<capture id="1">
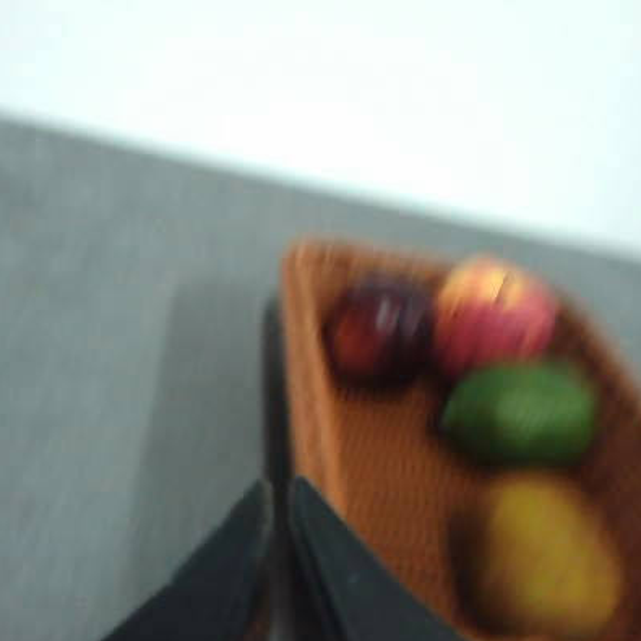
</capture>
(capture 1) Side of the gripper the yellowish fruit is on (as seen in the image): right
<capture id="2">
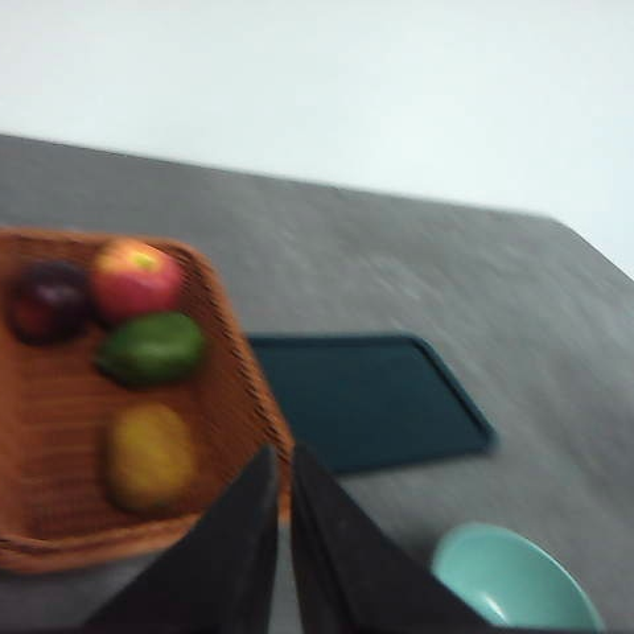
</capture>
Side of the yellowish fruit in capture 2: left.
